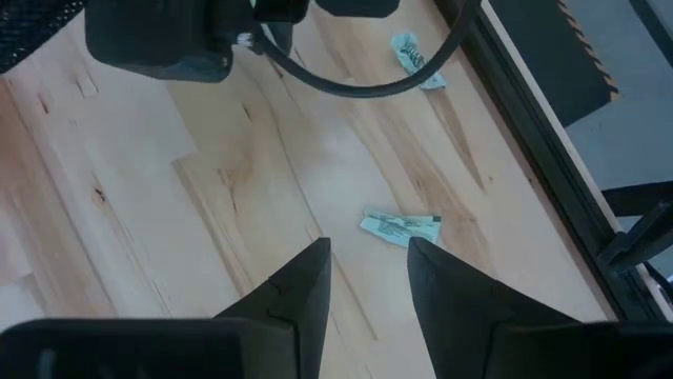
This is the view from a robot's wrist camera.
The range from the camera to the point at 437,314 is 82 mm.
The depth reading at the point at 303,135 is 259 mm.
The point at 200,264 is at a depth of 239 mm.
